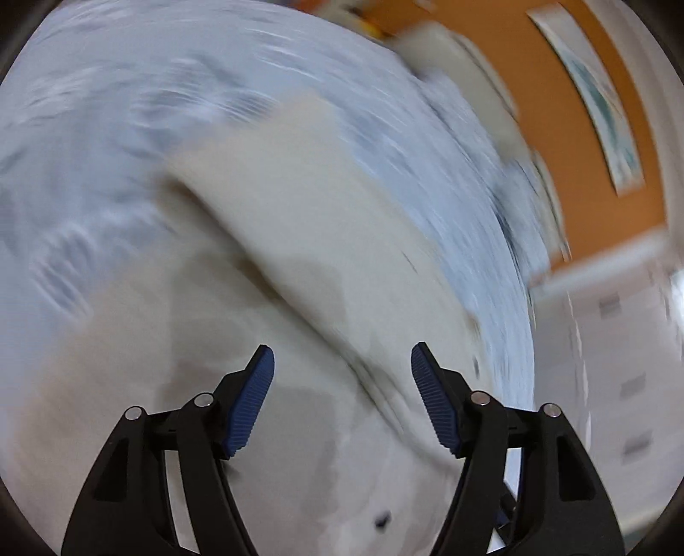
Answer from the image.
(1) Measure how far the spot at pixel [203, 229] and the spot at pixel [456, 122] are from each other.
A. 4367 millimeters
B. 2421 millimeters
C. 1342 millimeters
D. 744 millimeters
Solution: C
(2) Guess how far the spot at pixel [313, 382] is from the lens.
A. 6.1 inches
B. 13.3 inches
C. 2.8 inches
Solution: A
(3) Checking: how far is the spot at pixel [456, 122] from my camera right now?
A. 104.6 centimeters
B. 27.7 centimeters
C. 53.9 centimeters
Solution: A
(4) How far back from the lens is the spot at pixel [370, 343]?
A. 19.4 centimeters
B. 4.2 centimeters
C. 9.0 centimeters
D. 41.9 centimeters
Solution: A
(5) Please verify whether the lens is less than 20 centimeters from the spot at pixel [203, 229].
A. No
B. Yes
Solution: B
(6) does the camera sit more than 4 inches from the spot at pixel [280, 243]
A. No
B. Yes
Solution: B
